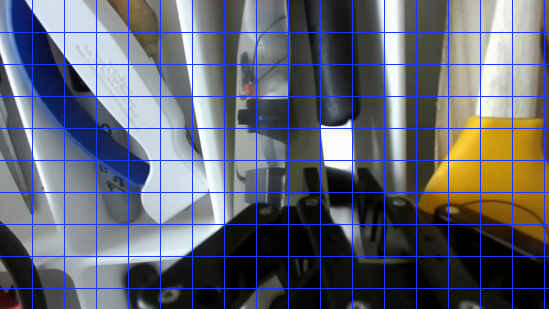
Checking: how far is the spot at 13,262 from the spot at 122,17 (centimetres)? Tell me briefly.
It comes to 14.6 centimeters.

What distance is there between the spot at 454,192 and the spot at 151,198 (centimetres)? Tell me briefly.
About 16.1 centimeters apart.

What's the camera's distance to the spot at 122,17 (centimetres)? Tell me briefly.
Depth: 16.2 centimeters.

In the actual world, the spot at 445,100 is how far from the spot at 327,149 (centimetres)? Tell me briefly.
approx 5.9 centimeters

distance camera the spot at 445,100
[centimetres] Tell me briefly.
It's roughly 14.6 centimeters from the lens.

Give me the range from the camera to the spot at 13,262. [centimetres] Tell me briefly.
Estimated at 17.3 centimeters.

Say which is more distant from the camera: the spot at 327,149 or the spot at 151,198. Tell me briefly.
I'd go with the spot at 151,198.

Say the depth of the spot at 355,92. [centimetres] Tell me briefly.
The spot at 355,92 sits about 14.2 centimeters away.

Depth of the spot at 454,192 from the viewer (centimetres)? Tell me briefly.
Around 13.1 centimeters.

